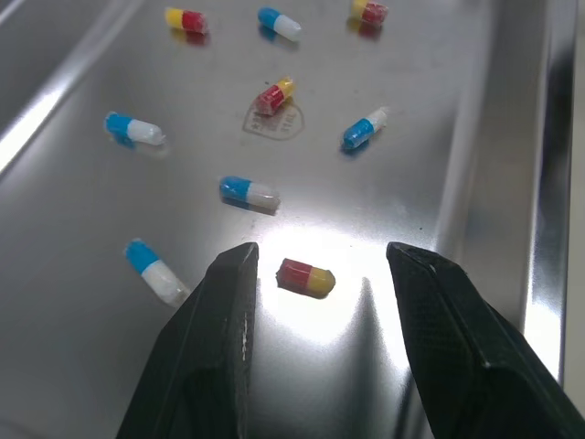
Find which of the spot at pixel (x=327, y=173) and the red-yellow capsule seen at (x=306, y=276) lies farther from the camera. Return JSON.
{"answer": "spot at pixel (x=327, y=173)"}
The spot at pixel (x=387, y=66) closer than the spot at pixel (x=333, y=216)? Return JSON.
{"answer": false}
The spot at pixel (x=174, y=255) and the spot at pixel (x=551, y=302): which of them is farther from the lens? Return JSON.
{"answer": "spot at pixel (x=174, y=255)"}
